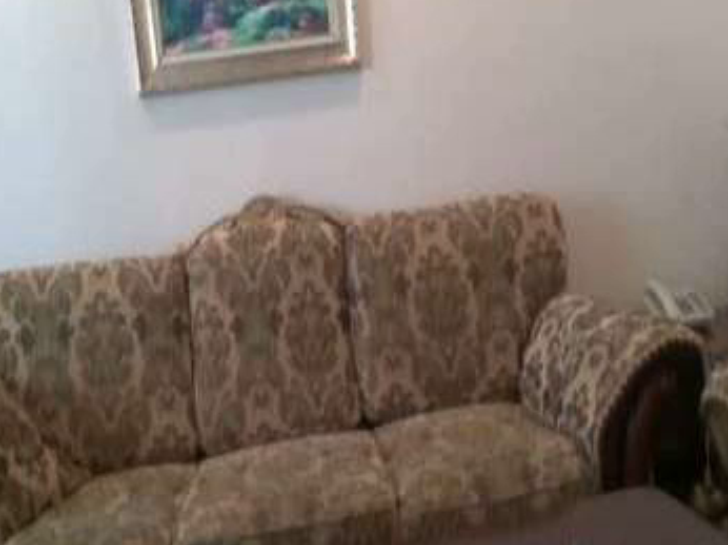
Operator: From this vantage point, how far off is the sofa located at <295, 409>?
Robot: The camera sees the sofa located at <295, 409> at a depth of 225.6 centimeters.
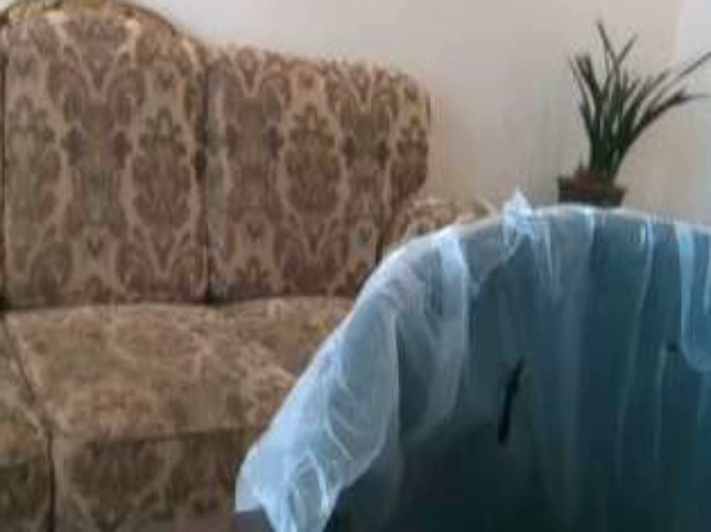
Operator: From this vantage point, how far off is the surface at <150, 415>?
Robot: The camera sees the surface at <150, 415> at a depth of 132.3 centimeters.
